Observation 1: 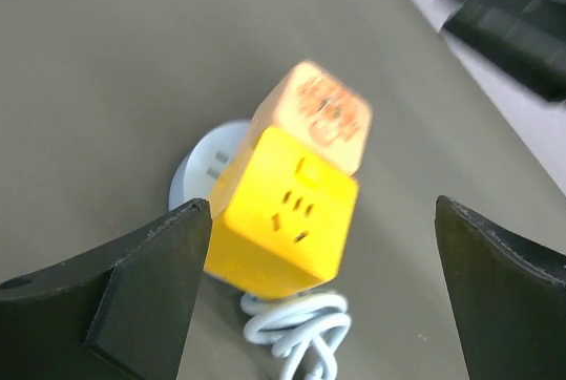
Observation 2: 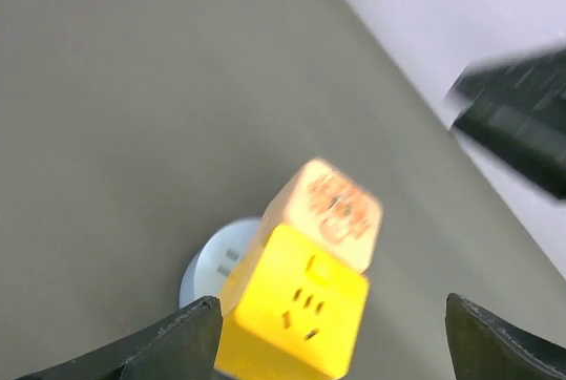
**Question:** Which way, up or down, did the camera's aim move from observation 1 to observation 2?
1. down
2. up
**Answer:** 2. up

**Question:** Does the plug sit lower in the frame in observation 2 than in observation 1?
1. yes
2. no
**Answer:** 1. yes

